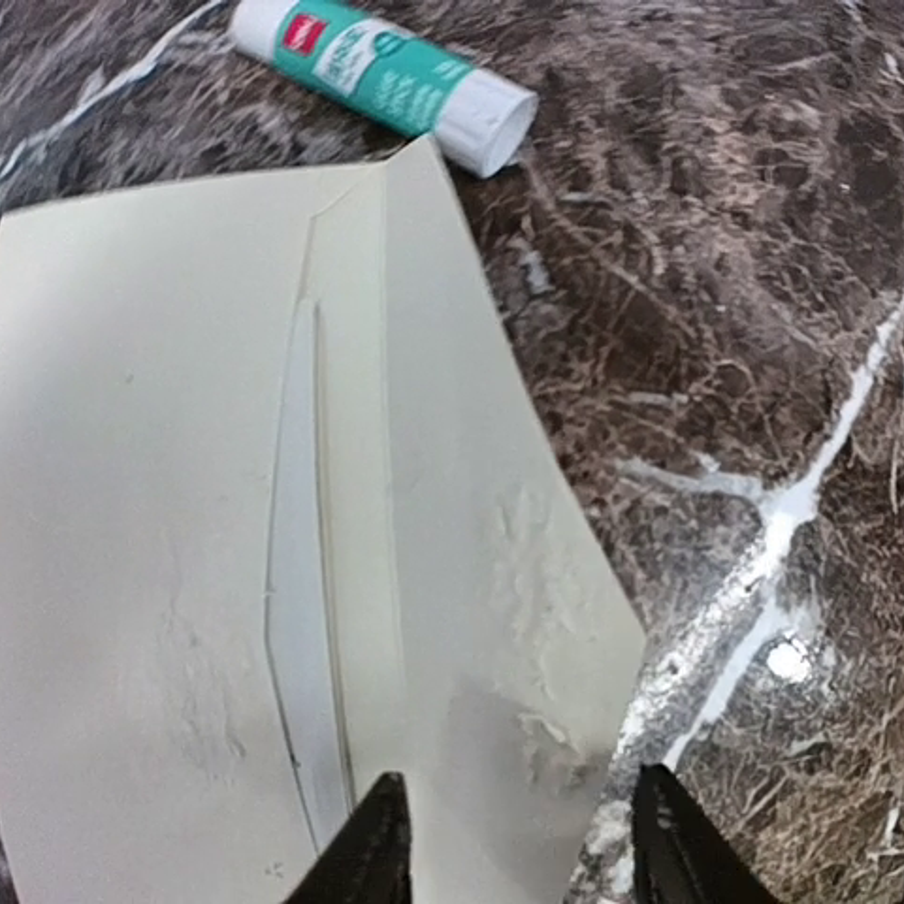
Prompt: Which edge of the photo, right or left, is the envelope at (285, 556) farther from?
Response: right

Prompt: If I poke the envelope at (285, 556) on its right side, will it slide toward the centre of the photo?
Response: no

